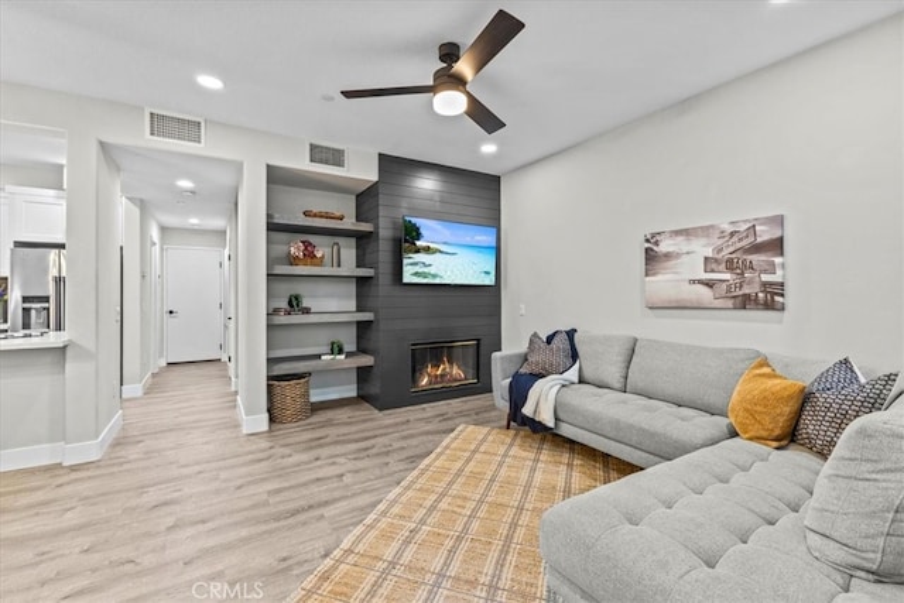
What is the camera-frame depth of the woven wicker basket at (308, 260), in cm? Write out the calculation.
Edges: (289, 261), (323, 261)
Real size parallel to the image plane ~ 36.3 cm
Size in pixels = 323 - 289 = 34 px
Focal length ~ 400 px
Depth = focal length * real size / size in pixels = 400 * 36.3 / 34 = 427.1 cm
